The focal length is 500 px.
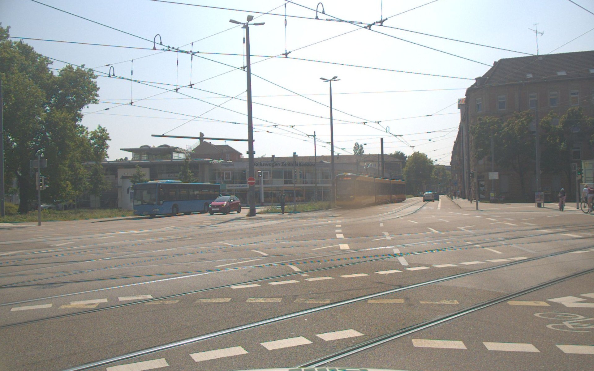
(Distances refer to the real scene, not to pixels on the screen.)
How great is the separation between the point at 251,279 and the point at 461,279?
3558 mm

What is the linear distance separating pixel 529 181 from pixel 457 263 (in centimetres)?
6505

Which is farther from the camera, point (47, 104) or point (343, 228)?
point (47, 104)

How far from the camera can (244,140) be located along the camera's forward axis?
36.9 metres

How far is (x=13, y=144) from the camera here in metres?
51.3

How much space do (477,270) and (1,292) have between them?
8.16 m

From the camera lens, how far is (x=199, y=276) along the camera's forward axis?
30.5 ft

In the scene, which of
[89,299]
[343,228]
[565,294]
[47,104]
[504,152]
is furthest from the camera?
[504,152]

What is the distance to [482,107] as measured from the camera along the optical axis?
7074cm

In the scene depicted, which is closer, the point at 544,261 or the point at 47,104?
the point at 544,261

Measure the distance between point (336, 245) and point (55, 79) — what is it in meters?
55.2

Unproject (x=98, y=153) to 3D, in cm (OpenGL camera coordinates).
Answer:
(-2462, 336, -6052)

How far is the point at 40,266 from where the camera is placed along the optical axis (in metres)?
11.3

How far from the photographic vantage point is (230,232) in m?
20.4

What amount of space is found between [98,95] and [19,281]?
61.1 meters

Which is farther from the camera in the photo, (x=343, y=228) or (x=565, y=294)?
(x=343, y=228)

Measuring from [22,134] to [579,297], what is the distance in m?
51.1

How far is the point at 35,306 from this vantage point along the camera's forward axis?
22.5 feet

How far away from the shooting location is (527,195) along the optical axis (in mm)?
59244

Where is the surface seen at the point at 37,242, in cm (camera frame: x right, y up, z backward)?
(-959, -209, -1814)

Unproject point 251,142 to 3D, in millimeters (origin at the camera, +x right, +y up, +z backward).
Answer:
(-3701, 2784, -36732)

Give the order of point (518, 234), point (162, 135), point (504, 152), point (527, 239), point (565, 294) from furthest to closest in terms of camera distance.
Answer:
point (504, 152) > point (162, 135) > point (518, 234) > point (527, 239) > point (565, 294)

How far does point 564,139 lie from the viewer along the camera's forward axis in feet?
203
